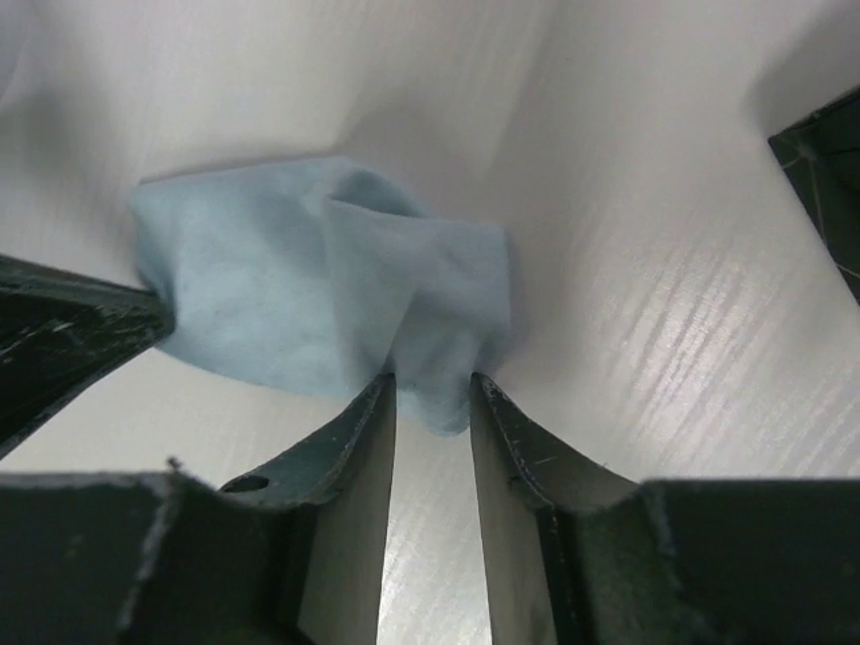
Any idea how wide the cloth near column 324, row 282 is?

7.6 cm

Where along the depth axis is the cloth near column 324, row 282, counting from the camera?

16.1 cm

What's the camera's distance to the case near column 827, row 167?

9.9 cm

